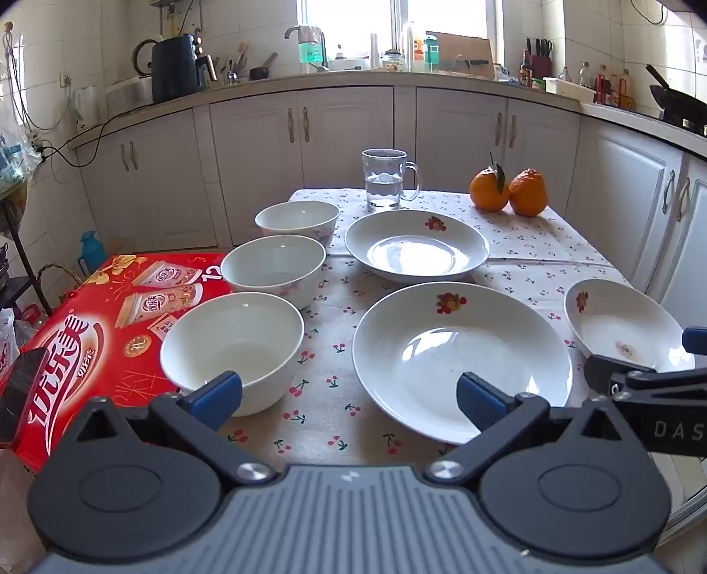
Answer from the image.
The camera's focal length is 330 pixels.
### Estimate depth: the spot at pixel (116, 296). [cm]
41.2 cm.

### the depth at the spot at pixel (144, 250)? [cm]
147.2 cm.

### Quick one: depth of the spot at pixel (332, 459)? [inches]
7.8 in.

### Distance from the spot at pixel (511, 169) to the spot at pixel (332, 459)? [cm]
136.7 cm.

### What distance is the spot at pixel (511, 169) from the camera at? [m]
1.189 m.

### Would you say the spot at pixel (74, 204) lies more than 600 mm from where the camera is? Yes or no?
Yes.

